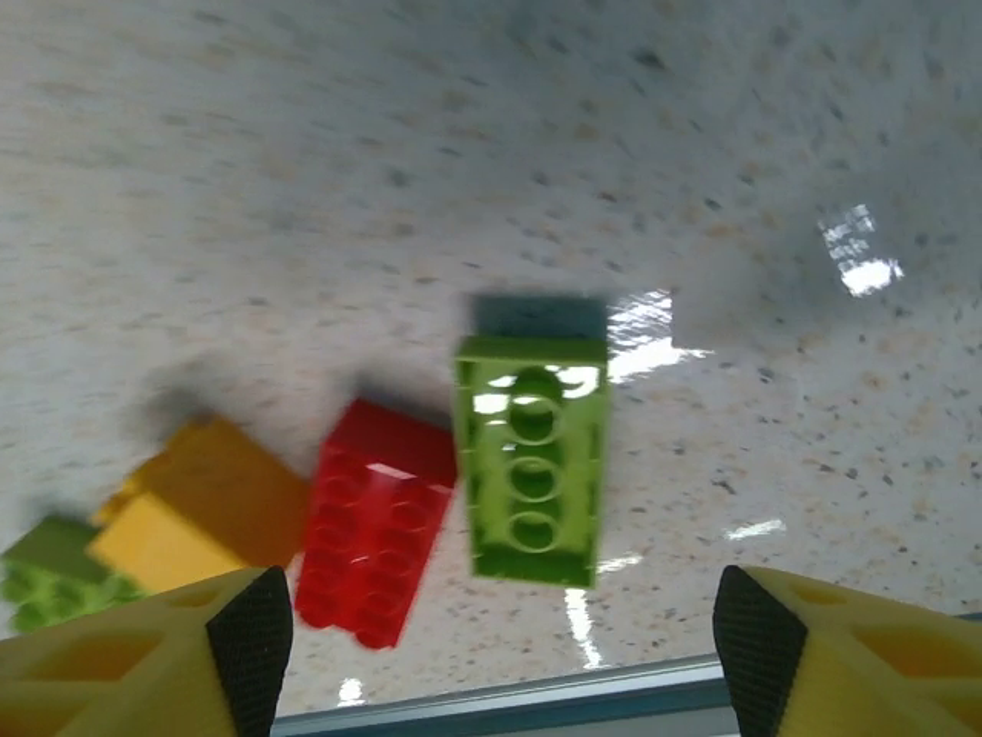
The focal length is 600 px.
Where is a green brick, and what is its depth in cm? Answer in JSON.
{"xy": [531, 461], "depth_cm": 13.6}
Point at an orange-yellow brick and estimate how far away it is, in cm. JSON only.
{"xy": [207, 507], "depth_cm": 14.1}
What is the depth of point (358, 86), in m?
0.111
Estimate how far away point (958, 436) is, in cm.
12.5
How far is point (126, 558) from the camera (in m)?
0.145
